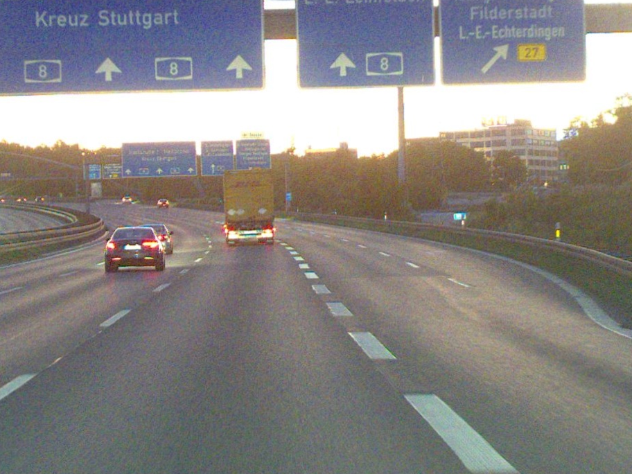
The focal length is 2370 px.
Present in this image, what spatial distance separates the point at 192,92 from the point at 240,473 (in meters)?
54.0

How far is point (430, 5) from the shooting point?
225 ft

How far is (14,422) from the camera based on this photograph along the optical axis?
18692 mm

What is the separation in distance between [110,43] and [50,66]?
184 centimetres

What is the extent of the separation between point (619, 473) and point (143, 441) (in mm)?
3929

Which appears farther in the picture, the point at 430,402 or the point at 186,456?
the point at 430,402

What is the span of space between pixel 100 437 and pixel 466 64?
171 feet

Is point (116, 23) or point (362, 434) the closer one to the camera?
point (362, 434)

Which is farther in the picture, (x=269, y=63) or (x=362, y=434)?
(x=269, y=63)

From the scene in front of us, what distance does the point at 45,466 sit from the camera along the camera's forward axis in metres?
15.2

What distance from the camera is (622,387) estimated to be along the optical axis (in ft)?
74.0

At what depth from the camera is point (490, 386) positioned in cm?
2269

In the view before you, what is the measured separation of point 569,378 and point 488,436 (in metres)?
6.66

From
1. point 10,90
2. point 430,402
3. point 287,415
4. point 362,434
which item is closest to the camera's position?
point 362,434

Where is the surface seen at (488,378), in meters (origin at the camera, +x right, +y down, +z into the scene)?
(1.73, 1.40, 23.87)

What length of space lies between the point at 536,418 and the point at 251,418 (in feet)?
7.51

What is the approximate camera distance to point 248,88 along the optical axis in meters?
68.4

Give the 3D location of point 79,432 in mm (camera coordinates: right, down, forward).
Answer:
(-1805, 1477, 18071)

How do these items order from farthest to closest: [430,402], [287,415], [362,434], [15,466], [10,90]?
[10,90]
[430,402]
[287,415]
[362,434]
[15,466]

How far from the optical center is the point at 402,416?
62.7ft

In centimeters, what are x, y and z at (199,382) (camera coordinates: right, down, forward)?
(-116, 143, 2354)

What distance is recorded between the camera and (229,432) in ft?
58.6

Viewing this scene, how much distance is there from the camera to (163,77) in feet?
224
